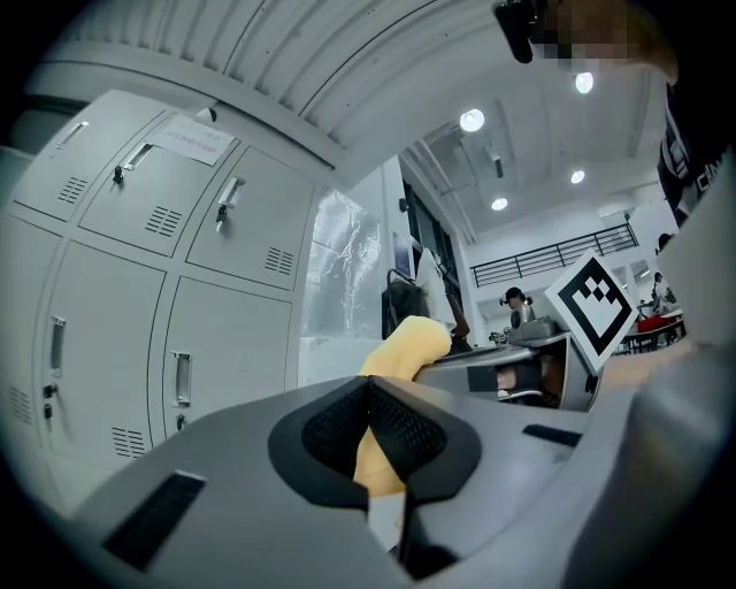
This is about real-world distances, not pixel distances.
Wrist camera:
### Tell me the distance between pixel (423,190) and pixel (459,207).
5.0 feet.

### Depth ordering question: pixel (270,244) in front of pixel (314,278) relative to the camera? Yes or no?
Yes.

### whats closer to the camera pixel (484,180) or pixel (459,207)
Pixel (484,180).

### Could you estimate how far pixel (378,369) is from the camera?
0.5 feet.

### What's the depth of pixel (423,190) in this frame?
12.6 feet.

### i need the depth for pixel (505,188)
12.7 feet.

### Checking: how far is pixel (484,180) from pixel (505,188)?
2.6 feet.

